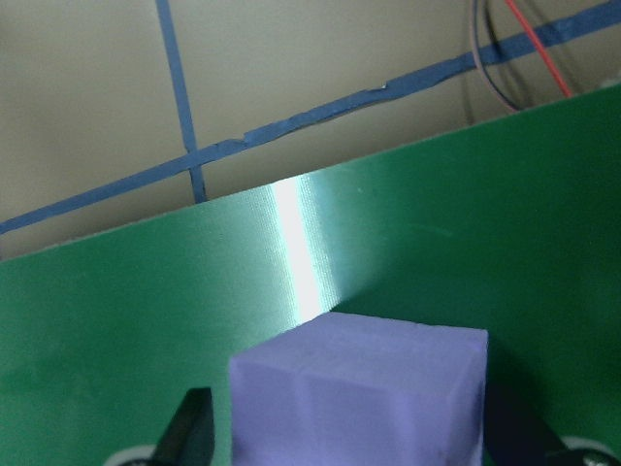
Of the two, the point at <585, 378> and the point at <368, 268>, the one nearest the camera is the point at <585, 378>.
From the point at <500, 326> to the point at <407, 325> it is 30 mm.
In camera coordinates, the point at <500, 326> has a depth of 147 mm.
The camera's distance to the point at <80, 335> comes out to 244 mm.
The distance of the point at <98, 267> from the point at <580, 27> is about 253 mm.
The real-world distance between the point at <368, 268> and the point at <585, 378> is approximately 76 mm.
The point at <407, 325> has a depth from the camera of 157 mm.
